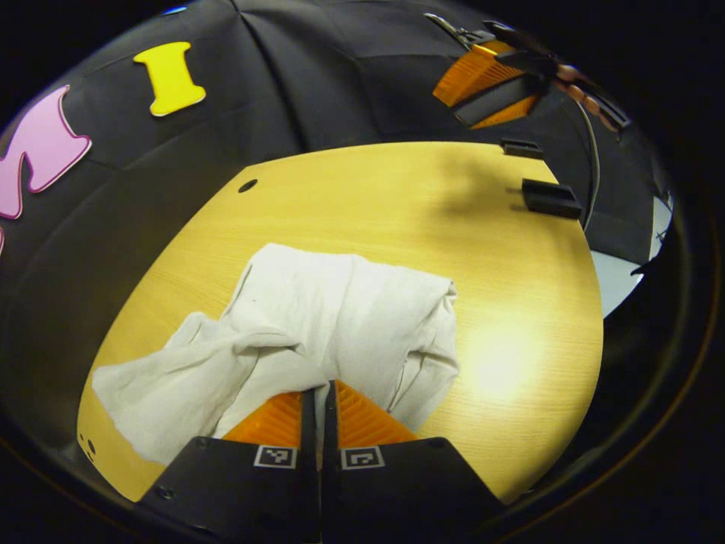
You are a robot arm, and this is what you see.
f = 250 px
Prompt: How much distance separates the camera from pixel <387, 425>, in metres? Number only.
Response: 0.080

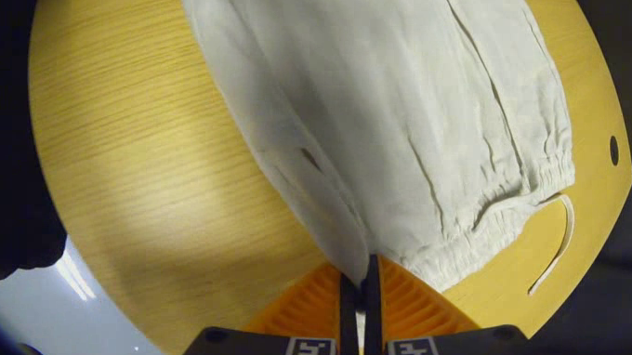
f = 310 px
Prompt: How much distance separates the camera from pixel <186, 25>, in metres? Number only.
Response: 0.135

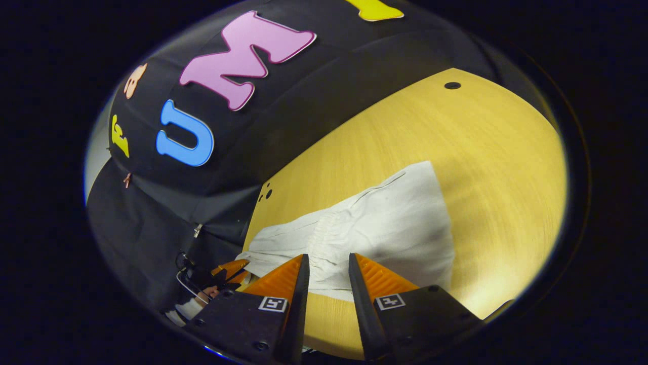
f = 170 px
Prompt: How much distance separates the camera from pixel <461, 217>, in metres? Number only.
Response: 0.158

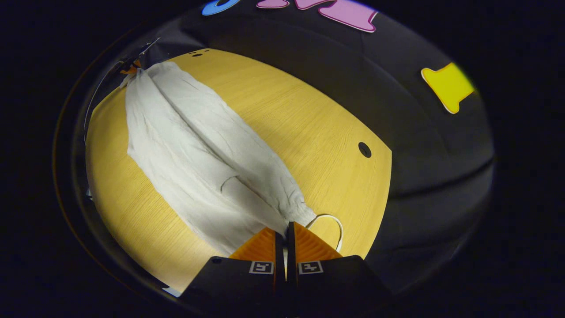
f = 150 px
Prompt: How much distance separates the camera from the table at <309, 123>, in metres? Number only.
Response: 0.337

